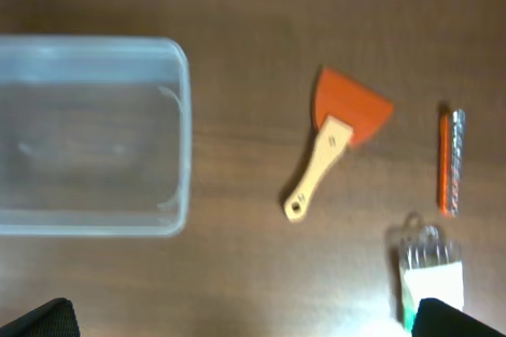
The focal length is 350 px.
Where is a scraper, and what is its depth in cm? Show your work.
Position in the image: (352, 112)
Endpoints: (285, 212), (360, 85)
Apparent span = √((360 − 285)² + (212 − 85)²) = 147 px
Physical span ≈ 17.9 cm
Depth = focal length × physical span ÷ apparent span = 350 × 17.9 ÷ 147 = 42.6 cm
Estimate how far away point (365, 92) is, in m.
0.422
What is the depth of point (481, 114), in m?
0.428
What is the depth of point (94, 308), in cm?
43.6
